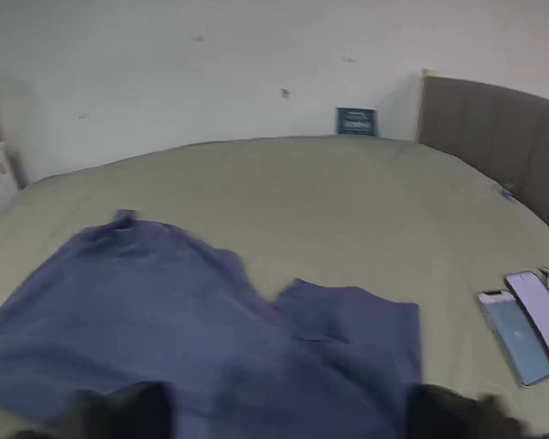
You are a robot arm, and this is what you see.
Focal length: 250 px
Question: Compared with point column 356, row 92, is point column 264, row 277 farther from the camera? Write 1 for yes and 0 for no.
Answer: 0

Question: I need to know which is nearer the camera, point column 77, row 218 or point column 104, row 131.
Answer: point column 77, row 218

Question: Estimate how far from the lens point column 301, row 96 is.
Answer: 103.0 centimetres

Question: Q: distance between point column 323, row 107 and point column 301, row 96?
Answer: 10.9 centimetres

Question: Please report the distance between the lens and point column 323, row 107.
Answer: 105.4 centimetres

